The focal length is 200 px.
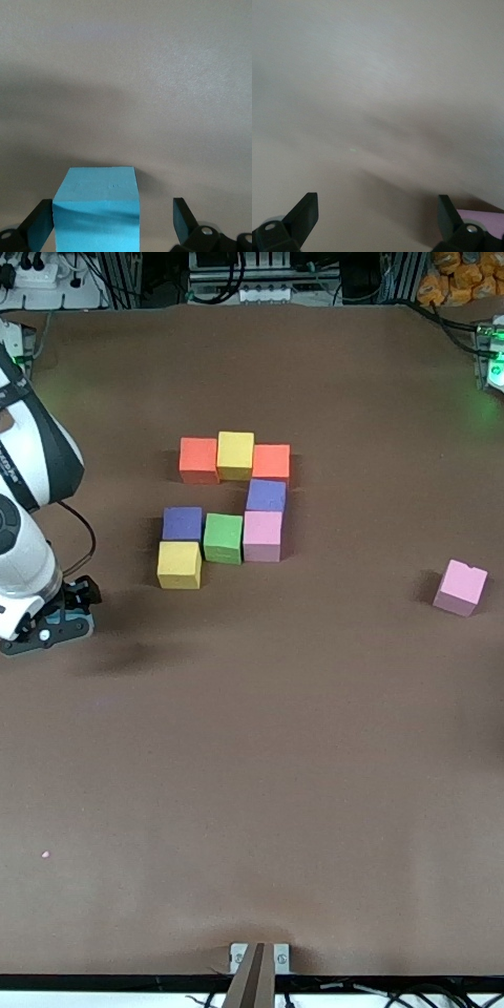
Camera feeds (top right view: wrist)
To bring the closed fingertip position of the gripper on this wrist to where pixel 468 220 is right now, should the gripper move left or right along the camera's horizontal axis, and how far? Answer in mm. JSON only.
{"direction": "right", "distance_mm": 83}

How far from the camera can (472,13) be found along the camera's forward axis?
187 mm

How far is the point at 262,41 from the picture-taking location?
237 mm

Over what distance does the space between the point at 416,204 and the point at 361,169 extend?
7.3 cm

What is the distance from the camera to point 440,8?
0.633 feet

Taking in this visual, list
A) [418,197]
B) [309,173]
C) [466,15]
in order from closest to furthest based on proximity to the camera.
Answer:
1. [466,15]
2. [418,197]
3. [309,173]

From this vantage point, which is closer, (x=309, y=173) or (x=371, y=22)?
(x=371, y=22)

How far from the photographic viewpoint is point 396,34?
0.205 m

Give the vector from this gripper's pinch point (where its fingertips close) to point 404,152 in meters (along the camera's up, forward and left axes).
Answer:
(0.035, 0.055, -0.029)

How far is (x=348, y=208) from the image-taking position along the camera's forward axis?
9.49 inches

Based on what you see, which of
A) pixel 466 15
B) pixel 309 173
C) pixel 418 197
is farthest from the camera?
pixel 309 173

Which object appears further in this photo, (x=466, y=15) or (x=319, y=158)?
(x=319, y=158)

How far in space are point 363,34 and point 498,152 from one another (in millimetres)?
184

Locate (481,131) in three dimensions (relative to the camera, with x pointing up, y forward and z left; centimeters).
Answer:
(-0.5, 19.9, -10.4)

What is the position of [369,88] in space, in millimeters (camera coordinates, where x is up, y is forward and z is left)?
(40, 218, 9)

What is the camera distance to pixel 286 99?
0.240 m

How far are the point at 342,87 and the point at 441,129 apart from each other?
0.116 meters

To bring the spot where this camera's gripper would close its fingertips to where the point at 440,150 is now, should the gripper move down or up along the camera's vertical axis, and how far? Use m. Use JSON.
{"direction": "up", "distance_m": 0.038}

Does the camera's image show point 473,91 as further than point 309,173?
No

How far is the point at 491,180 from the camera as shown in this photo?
0.664 ft

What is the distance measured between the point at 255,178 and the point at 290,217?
0.583 feet

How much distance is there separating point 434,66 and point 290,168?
0.204 metres

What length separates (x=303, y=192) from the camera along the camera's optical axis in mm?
252

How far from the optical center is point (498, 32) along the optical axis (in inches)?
7.27

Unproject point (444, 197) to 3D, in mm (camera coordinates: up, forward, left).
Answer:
(-50, 139, -46)

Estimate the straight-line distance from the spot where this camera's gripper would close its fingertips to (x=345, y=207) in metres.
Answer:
0.093

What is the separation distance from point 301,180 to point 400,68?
17.5 centimetres
